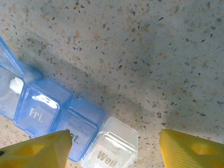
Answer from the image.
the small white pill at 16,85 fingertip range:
85 millimetres
